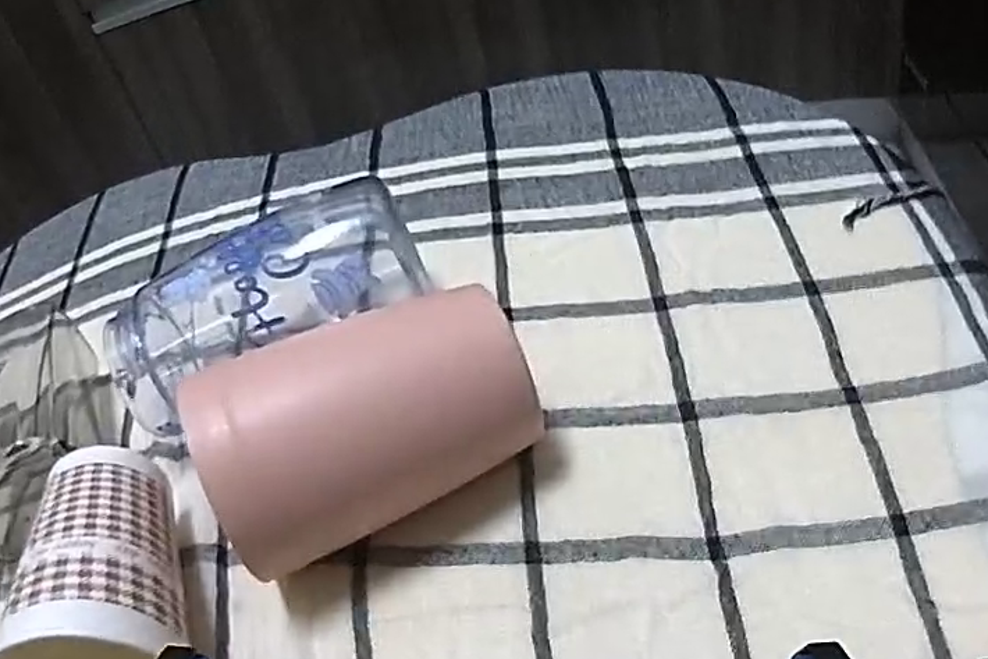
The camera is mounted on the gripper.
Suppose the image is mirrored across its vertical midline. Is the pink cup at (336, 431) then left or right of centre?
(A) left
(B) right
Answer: (B) right
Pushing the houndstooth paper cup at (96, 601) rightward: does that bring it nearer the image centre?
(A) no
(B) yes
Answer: (B) yes
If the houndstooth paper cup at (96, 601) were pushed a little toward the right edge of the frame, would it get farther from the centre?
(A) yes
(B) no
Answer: (B) no
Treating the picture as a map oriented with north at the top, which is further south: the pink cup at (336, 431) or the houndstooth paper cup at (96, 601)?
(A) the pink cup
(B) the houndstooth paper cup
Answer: (B) the houndstooth paper cup
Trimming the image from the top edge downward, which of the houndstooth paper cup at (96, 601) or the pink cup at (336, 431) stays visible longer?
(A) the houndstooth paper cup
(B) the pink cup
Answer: (A) the houndstooth paper cup
